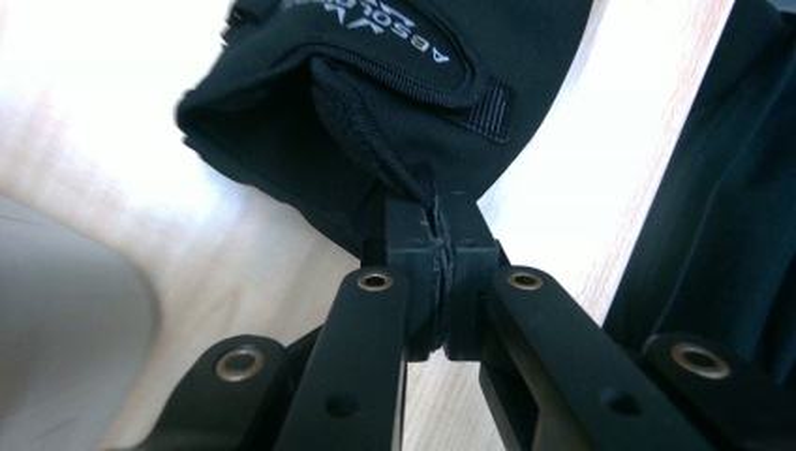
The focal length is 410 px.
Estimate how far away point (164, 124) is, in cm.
14.9
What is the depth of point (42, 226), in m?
0.12
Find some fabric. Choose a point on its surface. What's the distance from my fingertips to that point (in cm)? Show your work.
Where the fingertips would meet: pixel (416, 207), depth ≈ 10.8 cm
Fabric: pixel (367, 98), depth ≈ 10.0 cm
Forward = object depth − fingertip depth = 10.0 − 10.8 = -0.8 cm
Right of the fingertips ≈ -1.2 cm
Down from the fingertips ≈ -2.6 cm
Distance = √(forward² + right² + down²) = √((-0.8)² + (-1.2)² + (-2.6)²) = 3.0 cm
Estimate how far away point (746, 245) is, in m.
0.17
